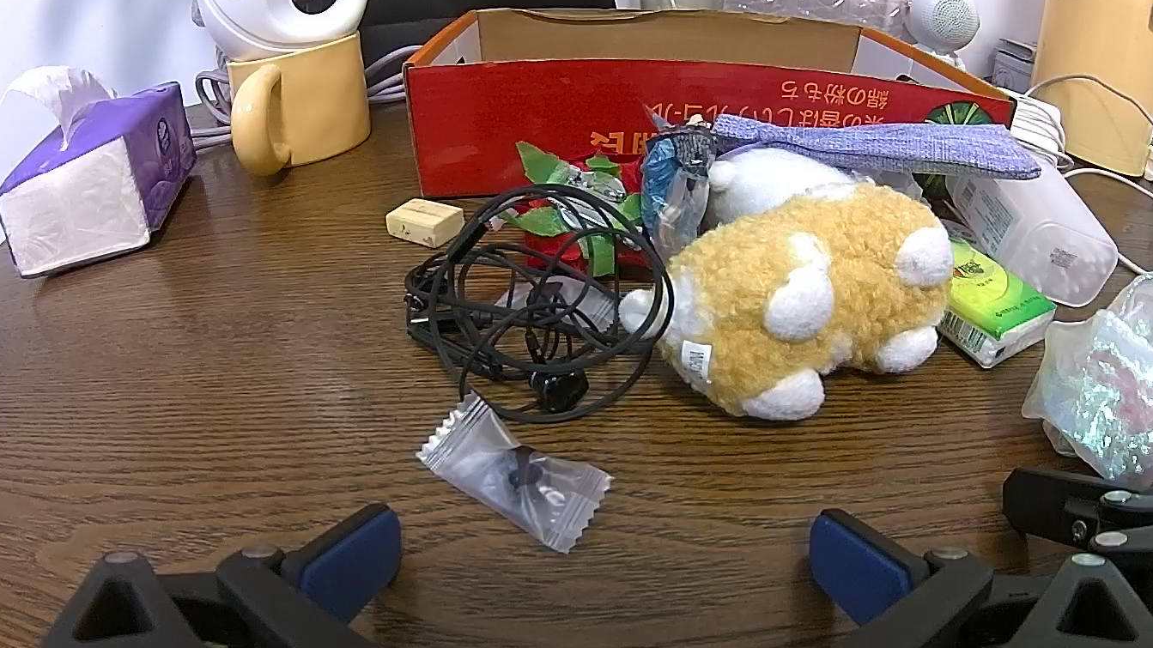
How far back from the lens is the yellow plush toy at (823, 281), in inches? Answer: 6.5
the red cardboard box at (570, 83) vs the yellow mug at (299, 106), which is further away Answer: yellow mug
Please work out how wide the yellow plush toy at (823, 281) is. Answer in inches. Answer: 2.0
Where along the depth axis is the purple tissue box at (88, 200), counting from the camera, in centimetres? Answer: 25.4
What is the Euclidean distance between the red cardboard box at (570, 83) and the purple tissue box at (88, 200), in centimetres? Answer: 26.6
